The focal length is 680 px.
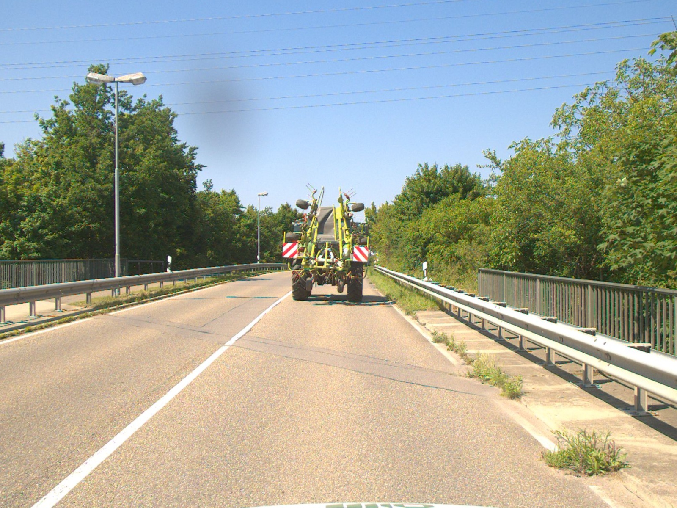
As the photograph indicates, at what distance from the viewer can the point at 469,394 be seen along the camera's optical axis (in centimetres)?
762

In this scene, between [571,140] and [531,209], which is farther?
[571,140]

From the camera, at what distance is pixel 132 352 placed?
1031 cm

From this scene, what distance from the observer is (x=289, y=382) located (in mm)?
8095

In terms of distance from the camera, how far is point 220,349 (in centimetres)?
1083

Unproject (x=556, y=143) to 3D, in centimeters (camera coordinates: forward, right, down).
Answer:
(1708, 546, -264)

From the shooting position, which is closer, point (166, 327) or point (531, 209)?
point (166, 327)

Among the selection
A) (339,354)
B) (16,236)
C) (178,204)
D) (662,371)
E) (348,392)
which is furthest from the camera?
(178,204)

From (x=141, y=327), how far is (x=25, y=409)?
6.99 meters

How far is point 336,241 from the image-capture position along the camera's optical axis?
64.5ft

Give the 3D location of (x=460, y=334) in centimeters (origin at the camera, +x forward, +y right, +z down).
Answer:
(1246, 222, 140)

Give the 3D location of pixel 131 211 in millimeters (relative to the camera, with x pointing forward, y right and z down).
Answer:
(34566, -10454, -2063)

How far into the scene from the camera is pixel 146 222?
37573mm

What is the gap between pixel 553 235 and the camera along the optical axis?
14.2 metres

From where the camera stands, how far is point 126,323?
47.3ft

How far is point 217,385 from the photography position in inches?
312

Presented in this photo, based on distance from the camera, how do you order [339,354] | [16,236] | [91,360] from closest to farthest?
[91,360] → [339,354] → [16,236]

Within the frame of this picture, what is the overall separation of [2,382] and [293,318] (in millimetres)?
8783

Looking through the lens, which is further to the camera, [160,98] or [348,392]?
[160,98]

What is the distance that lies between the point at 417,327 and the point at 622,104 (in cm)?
973

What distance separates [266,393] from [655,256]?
4.85 m

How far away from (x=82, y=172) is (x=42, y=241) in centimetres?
484

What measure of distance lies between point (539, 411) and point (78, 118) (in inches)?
1332
